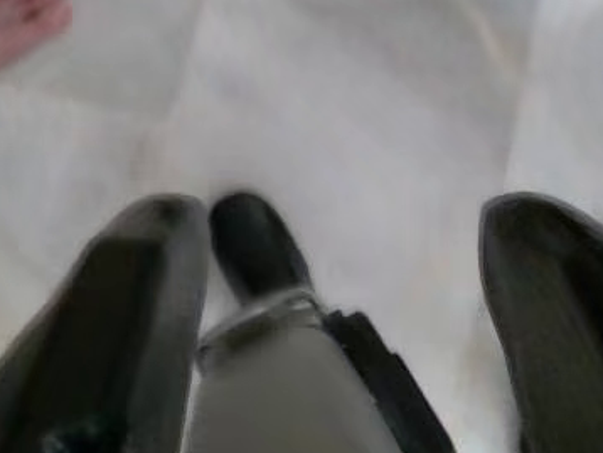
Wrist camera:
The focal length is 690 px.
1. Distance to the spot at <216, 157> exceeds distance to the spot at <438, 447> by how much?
32.5cm
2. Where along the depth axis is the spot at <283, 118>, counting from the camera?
63.7cm
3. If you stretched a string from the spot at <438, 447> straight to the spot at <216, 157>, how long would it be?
39.0cm
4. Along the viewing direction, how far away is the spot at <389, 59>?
64.5cm
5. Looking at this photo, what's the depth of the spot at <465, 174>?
65.0cm
